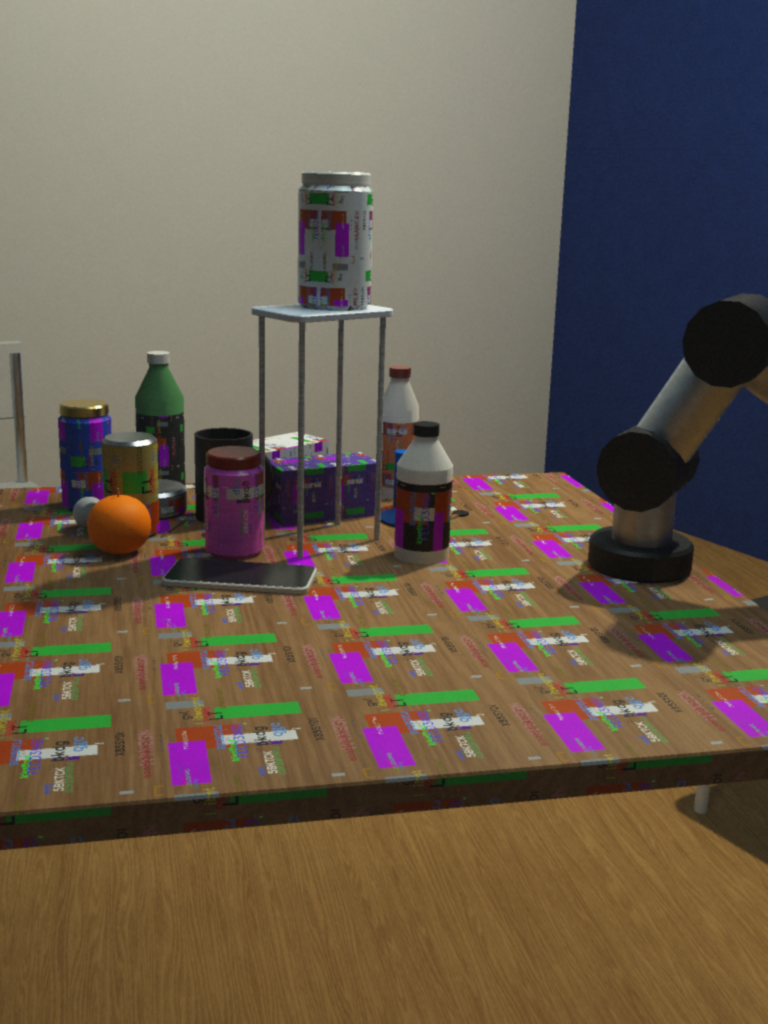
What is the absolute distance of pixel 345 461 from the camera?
5.032 ft

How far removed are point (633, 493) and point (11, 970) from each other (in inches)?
54.43

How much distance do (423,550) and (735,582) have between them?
2.896 meters

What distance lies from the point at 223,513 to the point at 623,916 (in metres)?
1.283

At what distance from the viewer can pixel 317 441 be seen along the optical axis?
160.1 cm

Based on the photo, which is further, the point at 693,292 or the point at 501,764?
the point at 693,292

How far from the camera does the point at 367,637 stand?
114.6cm

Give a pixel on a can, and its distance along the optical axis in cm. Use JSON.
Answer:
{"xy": [132, 470], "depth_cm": 139.5}

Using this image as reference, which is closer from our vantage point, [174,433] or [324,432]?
[174,433]

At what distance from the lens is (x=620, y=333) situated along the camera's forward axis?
470.2 cm

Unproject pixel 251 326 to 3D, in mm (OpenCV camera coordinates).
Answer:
(-479, -670, 4225)

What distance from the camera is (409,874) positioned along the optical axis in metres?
2.284

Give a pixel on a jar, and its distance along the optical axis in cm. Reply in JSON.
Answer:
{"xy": [82, 448], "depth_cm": 149.6}

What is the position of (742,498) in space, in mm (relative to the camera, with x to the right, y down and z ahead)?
(1316, -50, 4296)

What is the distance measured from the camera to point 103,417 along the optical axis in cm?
150.7

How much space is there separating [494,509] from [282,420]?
286.5 centimetres

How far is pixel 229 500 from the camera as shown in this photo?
4.389ft

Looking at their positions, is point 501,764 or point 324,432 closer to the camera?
point 501,764

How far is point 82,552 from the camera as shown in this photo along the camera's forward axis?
1.372 metres
